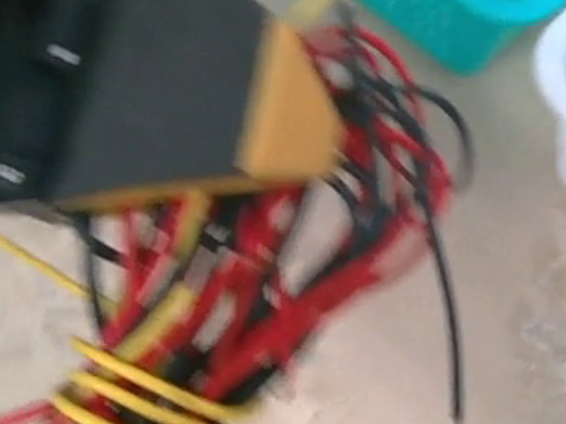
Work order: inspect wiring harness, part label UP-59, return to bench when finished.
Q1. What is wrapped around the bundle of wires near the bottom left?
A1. Yellow bands or cord

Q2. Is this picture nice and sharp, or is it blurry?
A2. It's quite blurry, with the wires and edges looking smeared.

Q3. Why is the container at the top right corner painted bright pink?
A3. It isn't pink; the object at the top right is teal.

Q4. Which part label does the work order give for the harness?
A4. The work order gives the part label UP-59.

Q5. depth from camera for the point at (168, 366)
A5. Somewhere near 16.5 centimetres.

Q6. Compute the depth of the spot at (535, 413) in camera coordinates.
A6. It's roughly 35.3 centimetres from the lens.

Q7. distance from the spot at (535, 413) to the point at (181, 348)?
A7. Roughly 25.2 centimetres in a straight line.

